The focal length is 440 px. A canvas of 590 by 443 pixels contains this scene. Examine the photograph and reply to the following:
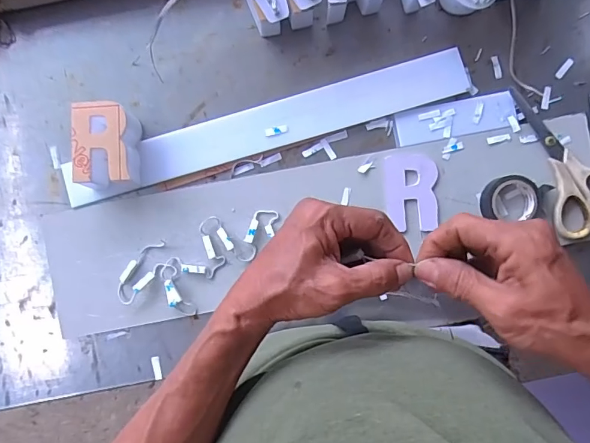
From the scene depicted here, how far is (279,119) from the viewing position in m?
0.487

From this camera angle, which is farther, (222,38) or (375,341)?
(222,38)

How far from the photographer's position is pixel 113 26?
1.631 feet

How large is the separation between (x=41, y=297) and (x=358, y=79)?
1.392ft

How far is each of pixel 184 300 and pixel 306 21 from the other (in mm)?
333

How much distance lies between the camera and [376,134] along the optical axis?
492 mm

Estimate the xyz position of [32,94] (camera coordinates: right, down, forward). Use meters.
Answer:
(-0.292, -0.141, 0.493)

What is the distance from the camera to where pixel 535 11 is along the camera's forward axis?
494 mm

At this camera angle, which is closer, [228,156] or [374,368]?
[374,368]

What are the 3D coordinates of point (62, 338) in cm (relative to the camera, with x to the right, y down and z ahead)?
(-25.6, 12.8, 48.7)

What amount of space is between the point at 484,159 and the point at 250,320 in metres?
0.334

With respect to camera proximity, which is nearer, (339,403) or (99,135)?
(339,403)

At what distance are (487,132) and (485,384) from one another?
0.304 m

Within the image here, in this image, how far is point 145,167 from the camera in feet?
1.590

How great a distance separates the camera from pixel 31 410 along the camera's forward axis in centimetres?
123.5

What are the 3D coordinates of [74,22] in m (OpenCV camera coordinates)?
(-0.248, -0.223, 0.497)

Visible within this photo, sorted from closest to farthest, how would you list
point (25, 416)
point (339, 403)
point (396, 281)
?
point (339, 403)
point (396, 281)
point (25, 416)

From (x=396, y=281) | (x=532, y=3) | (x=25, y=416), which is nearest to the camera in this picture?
(x=396, y=281)

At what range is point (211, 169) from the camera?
492 mm

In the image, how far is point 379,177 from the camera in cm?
48.5

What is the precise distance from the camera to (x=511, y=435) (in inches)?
9.88

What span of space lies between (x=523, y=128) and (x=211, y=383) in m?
0.418

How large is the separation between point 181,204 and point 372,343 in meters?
0.266
